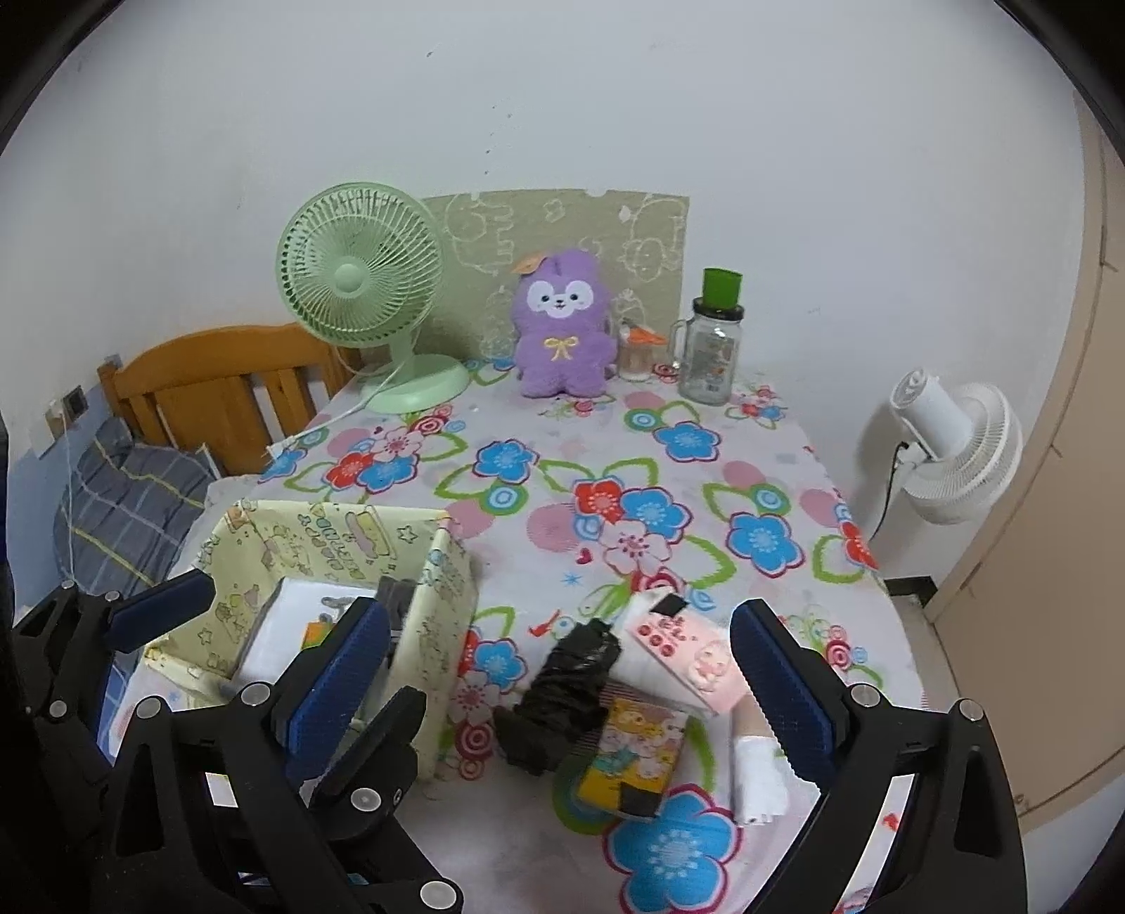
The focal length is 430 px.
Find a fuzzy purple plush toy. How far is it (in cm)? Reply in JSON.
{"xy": [560, 331], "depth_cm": 56.2}
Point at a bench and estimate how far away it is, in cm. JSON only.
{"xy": [244, 398], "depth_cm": 75.3}
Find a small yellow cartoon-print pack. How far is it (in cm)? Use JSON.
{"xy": [633, 760], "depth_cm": 21.5}
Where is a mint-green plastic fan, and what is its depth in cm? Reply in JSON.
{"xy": [363, 282], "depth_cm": 42.2}
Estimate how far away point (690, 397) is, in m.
0.595
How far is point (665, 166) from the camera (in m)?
0.501
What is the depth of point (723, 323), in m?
0.513
